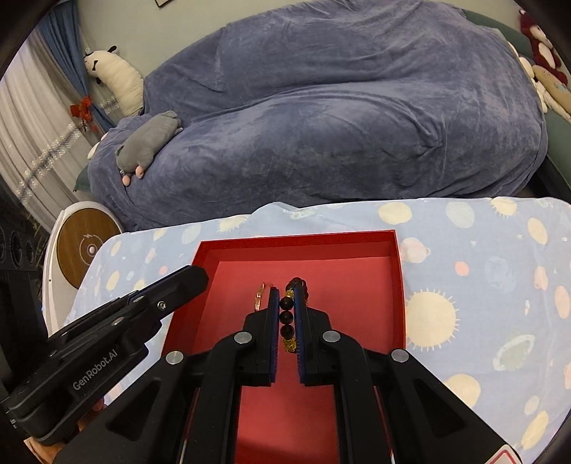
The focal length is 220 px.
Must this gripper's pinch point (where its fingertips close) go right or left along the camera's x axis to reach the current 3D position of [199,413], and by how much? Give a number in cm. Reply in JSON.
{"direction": "left", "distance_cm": 2.5}

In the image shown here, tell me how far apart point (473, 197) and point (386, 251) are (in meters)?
0.761

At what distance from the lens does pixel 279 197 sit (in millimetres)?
800

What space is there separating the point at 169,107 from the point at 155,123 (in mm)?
271

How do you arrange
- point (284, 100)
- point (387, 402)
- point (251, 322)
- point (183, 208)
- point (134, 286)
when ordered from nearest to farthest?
point (387, 402) → point (251, 322) → point (134, 286) → point (284, 100) → point (183, 208)

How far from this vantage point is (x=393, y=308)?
0.665ft

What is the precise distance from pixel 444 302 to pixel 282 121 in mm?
694

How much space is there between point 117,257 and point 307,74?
98.4 centimetres

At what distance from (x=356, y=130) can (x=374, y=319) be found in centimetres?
57.0

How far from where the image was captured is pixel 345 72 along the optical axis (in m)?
0.719

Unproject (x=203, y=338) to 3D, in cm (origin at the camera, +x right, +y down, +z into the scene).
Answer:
(-10.5, 12.4, 24.7)

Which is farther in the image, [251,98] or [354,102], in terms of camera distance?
[251,98]

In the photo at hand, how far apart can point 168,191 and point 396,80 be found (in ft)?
3.543

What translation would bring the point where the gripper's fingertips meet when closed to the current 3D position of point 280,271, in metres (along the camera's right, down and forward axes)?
(-0.009, 0.002, 0.144)

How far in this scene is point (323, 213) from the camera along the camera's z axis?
30.8 centimetres

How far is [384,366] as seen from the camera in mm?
66

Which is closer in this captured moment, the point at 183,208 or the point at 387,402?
the point at 387,402

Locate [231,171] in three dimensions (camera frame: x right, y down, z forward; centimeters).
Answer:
(-19.3, -24.2, 73.4)

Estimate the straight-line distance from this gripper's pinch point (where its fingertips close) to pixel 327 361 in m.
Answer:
0.060

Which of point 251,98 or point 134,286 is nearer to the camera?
point 134,286

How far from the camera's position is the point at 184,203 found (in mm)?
863

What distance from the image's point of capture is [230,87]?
0.910 metres

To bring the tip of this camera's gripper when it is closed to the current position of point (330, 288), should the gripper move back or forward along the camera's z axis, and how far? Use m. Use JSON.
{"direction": "forward", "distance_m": 0.111}

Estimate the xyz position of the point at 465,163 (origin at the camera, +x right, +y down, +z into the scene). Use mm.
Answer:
(606, -261, 530)

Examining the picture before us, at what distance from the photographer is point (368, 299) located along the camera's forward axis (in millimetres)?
218

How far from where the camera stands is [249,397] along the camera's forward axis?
0.623 ft

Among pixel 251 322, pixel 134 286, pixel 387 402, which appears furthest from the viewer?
pixel 134 286
